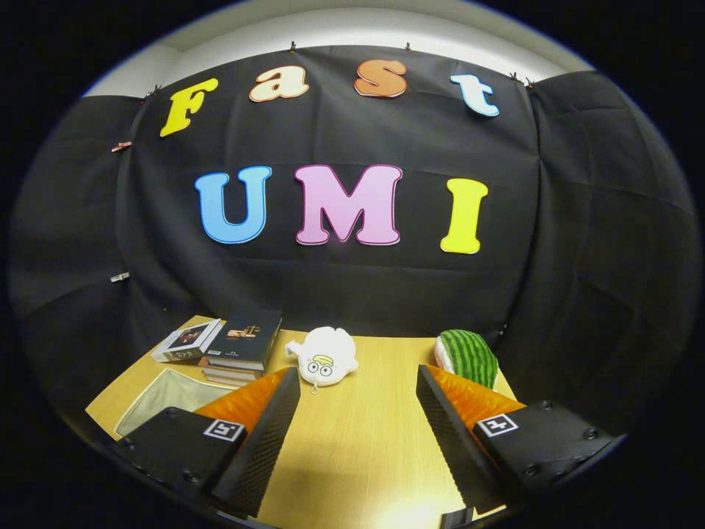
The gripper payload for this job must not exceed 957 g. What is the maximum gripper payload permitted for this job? 957 g
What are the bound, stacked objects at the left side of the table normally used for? Reading
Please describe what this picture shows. A wide-angle view shows two gripper fingers above a wooden table holding books, a white toy with a cartoon face and a watermelon-patterned object, with colourful letters spelling "Fast UMI" on a black cloth behind.
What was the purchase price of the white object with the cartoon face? The photo cannot show its price.
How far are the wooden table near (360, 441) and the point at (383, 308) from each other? 23.0 inches.
